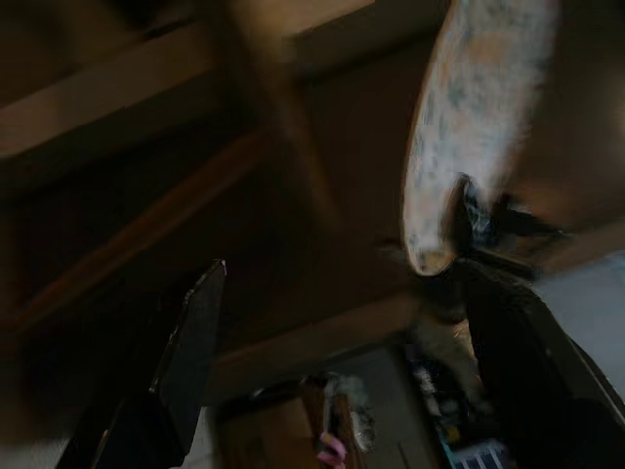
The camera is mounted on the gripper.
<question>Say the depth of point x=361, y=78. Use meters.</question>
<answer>0.92 m</answer>
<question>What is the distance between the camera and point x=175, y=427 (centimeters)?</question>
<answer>7 cm</answer>
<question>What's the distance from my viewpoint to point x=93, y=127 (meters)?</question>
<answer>0.89 m</answer>
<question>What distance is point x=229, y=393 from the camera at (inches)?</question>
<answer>33 in</answer>
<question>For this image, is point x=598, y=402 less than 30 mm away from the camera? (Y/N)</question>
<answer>N</answer>
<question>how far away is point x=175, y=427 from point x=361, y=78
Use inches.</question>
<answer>37 in</answer>
